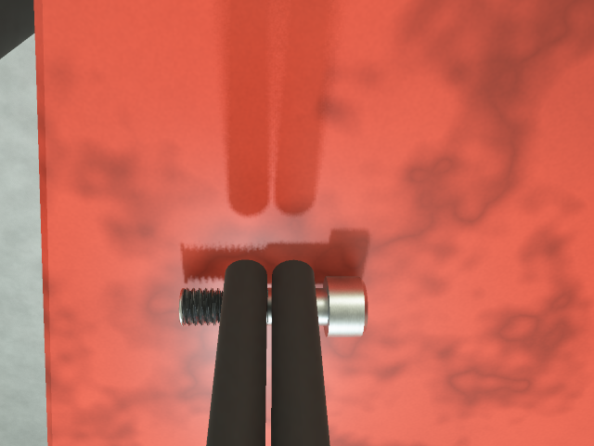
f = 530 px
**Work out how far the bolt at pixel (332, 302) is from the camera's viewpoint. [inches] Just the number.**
4.1

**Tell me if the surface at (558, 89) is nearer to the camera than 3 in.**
No.

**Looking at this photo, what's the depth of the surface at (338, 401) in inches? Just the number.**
5.4

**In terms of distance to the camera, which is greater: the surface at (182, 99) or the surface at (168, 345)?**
surface at (168, 345)

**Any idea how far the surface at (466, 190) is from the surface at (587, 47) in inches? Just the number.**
1.2

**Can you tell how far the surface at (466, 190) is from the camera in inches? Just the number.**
4.1

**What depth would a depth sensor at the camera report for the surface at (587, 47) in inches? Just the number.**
3.5

